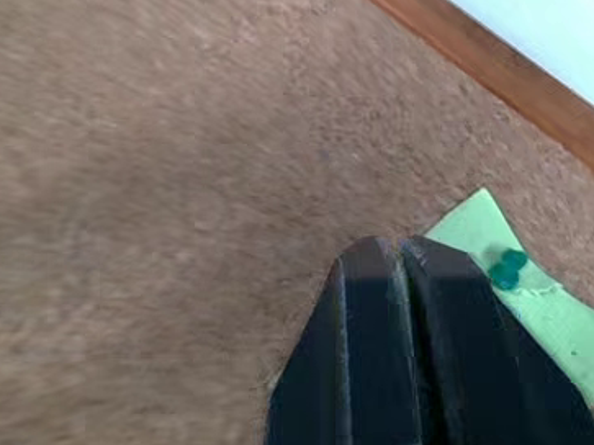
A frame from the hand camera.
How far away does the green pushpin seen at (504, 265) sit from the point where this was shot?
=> roughly 16.1 cm
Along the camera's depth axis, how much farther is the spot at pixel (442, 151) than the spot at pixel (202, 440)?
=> roughly 4.9 cm
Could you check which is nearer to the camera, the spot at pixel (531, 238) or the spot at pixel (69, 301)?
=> the spot at pixel (69, 301)
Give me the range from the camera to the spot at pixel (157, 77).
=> roughly 17.4 cm
